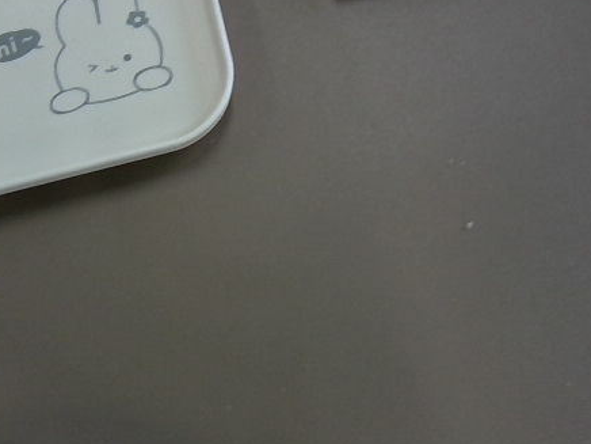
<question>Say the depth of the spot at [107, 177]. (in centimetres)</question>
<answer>28.3 centimetres.</answer>
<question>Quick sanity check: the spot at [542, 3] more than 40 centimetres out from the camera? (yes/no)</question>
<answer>No.</answer>
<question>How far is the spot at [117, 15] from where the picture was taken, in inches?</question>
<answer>11.9 inches.</answer>
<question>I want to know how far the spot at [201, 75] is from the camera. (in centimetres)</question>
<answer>29.2 centimetres.</answer>
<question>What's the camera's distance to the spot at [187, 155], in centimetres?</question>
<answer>28.4 centimetres.</answer>
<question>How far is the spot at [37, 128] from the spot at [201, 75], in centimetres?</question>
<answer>8.2 centimetres.</answer>
